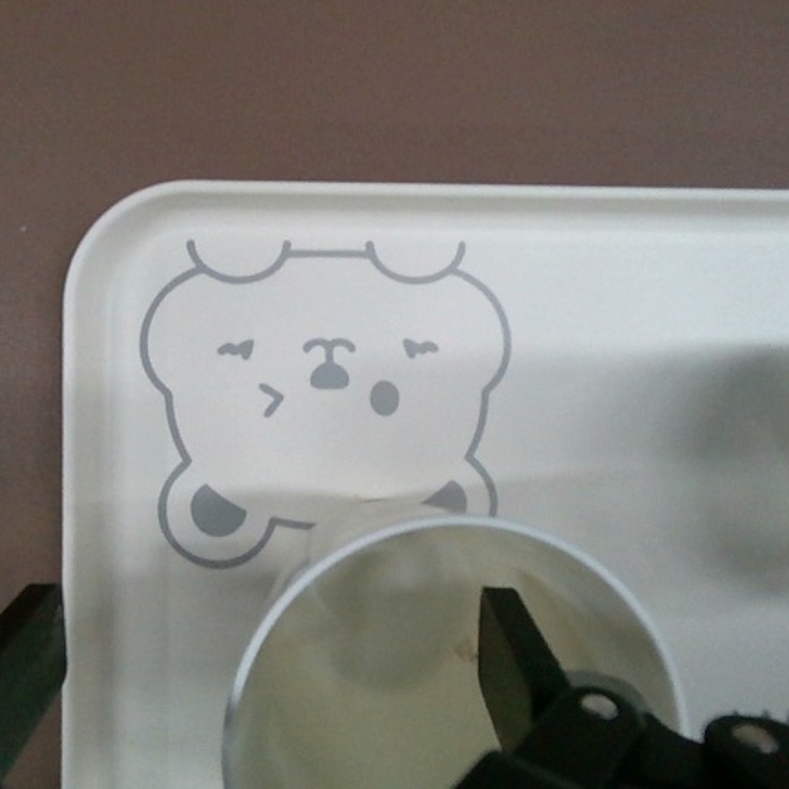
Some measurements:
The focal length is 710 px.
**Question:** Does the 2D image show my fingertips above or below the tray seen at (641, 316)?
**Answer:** Below.

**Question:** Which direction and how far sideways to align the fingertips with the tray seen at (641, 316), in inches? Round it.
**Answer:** 4 inches to the right.

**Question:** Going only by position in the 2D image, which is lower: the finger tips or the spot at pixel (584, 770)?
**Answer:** The spot at pixel (584, 770).

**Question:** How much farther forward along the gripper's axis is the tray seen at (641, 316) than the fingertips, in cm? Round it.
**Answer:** 5 centimetres.

